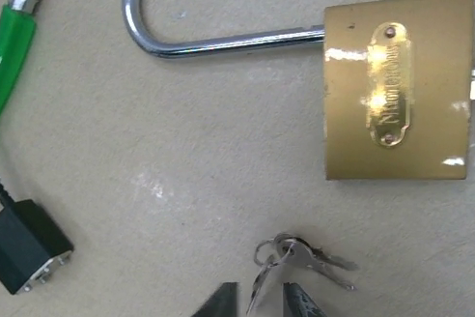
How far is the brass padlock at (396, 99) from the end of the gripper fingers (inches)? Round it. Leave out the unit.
3
